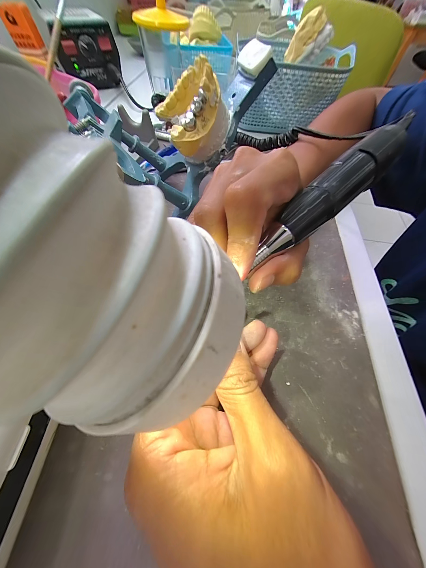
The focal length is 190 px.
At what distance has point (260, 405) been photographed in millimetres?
79

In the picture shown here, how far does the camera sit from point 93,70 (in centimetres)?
36.5

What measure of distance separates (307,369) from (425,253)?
0.201 m

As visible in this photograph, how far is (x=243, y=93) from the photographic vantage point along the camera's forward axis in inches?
6.47

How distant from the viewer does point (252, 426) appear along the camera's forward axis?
73mm

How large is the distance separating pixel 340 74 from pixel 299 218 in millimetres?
312

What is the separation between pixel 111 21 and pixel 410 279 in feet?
3.454

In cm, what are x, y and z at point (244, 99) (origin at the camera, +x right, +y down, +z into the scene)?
(2.7, -15.7, 16.6)

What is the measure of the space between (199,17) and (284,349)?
23.58 inches

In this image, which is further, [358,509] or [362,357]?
[362,357]

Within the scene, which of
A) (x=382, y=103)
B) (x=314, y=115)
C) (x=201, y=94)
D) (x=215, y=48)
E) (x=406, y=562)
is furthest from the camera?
(x=215, y=48)

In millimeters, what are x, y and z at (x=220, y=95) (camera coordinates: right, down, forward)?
(6, -147, 153)

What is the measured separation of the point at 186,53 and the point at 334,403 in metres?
0.552

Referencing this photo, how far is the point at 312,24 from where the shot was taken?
9.51 inches

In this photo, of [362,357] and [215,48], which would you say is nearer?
[362,357]

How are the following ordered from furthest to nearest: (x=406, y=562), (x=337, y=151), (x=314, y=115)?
(x=314, y=115) > (x=337, y=151) > (x=406, y=562)

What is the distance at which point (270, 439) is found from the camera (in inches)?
2.71

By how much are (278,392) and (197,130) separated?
204mm

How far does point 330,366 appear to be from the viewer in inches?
5.69

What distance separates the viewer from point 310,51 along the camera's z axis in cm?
25.4

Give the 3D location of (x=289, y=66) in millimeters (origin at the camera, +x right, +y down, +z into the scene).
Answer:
(101, -287, 257)

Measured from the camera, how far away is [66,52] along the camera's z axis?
0.334 metres

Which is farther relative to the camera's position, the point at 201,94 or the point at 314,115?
the point at 314,115
